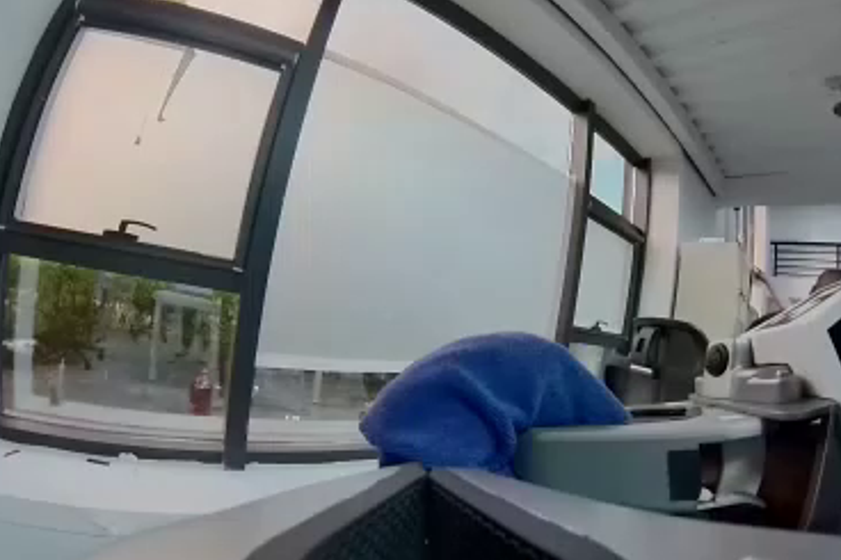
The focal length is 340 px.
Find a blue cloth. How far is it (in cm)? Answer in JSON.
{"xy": [460, 410], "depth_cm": 13.5}
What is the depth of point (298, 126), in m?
1.125
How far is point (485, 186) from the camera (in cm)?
170.4
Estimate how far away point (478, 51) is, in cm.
163.3
